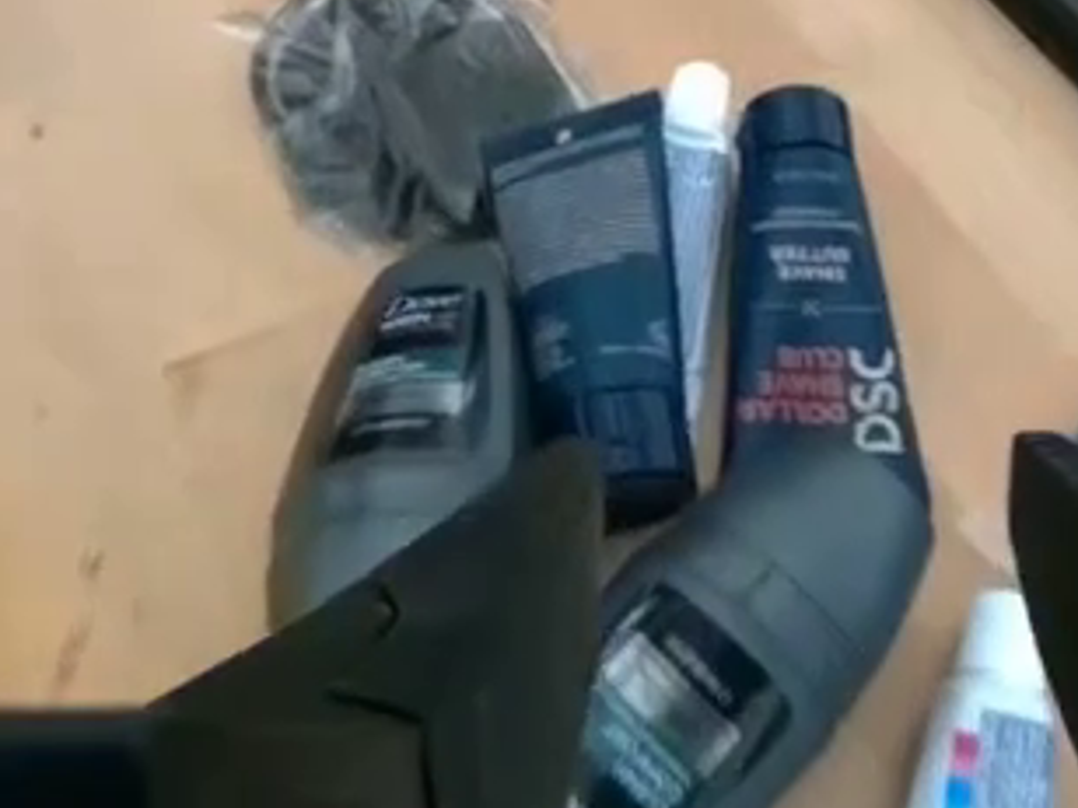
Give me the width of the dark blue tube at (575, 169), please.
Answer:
3.3 centimetres
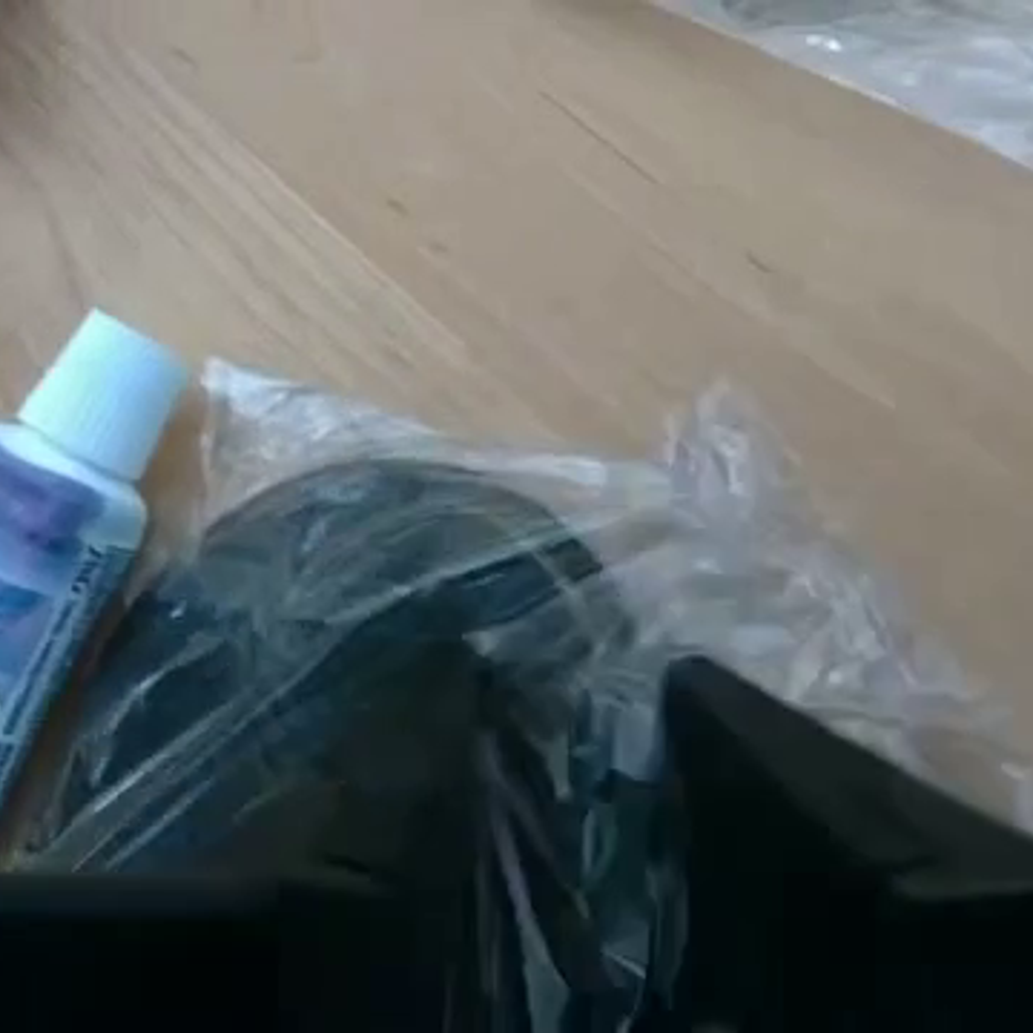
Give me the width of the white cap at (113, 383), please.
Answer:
1.5 centimetres
